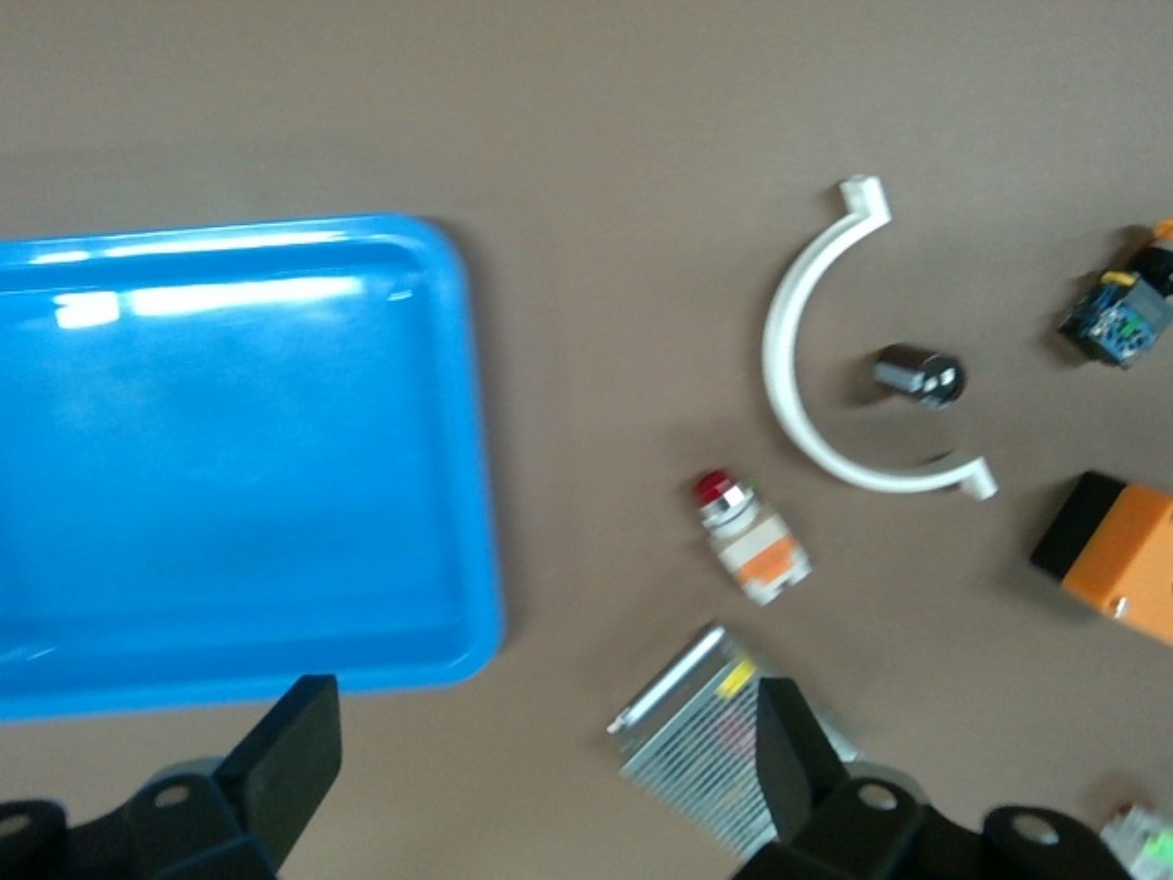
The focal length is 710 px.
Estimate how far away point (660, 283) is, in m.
0.396
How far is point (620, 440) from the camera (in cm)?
41.8
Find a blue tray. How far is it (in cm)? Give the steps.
Location: (246, 486)
Edge pixels: (215, 228), (253, 698)
Apparent size = sqrt((253 - 215)**2 + (698 - 228)**2) = 472 px
True size ~ 26.6 cm
Depth = focal length * true size / apparent size = 710 * 26.6 / 472 = 40.0 cm
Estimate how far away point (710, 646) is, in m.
0.441
